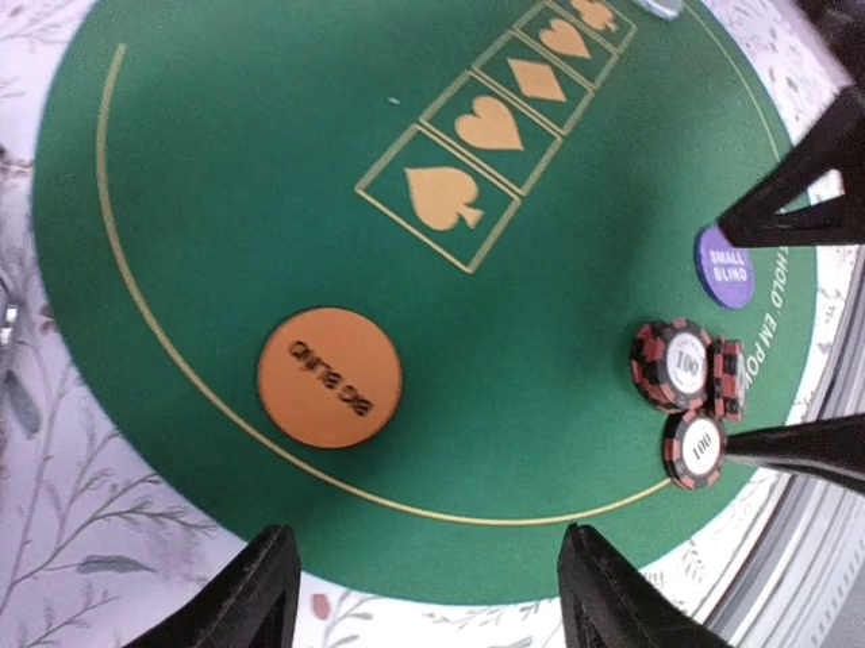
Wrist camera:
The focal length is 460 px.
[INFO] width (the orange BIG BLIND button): 5 cm.
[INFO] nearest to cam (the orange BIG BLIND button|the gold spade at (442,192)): The orange BIG BLIND button.
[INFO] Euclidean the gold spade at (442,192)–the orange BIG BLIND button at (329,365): 8 cm.
